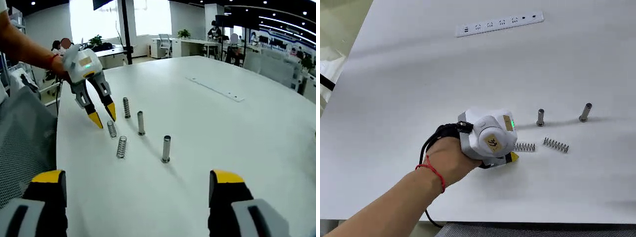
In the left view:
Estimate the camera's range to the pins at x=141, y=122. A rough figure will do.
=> Around 30 centimetres.
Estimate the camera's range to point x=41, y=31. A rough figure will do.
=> Around 253 centimetres.
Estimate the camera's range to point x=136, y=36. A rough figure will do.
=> Around 439 centimetres.
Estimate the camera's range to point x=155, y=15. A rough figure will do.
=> Around 428 centimetres.
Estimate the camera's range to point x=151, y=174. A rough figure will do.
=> Around 23 centimetres.
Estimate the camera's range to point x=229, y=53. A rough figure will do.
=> Around 363 centimetres.
